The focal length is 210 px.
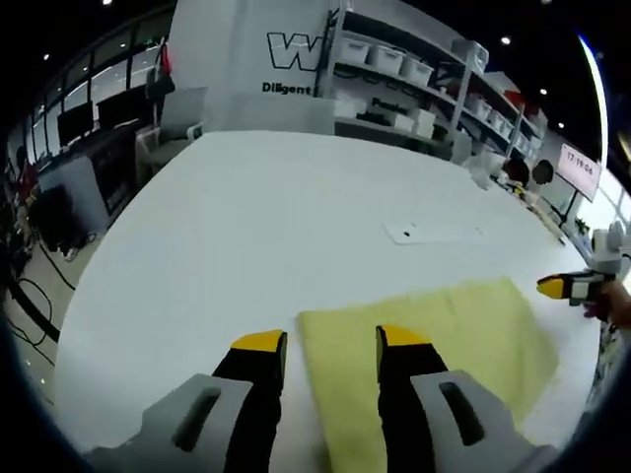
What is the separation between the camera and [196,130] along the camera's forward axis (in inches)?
50.81

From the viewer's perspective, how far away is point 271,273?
21.7 cm

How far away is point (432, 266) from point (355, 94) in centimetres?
245.9

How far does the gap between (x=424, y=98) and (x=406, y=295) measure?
118.35 inches

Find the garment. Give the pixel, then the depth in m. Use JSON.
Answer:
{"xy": [444, 330], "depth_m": 0.180}

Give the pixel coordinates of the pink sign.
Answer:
(580, 170)

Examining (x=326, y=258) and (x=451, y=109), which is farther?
(x=451, y=109)

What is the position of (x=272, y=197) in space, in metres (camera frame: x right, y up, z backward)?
(-0.078, 0.063, -0.335)

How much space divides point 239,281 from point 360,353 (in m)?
0.137

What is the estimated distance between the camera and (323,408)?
116 mm

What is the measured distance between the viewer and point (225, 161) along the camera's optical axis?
437 mm

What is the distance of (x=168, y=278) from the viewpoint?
0.183m

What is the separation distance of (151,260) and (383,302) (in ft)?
0.903

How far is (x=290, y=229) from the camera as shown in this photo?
278mm

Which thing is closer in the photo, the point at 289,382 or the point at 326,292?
the point at 289,382

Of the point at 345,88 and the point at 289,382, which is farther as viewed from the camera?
the point at 345,88

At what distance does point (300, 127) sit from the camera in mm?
802

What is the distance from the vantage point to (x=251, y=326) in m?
0.166

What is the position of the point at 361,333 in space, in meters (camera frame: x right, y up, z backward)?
(0.037, -0.088, -0.173)
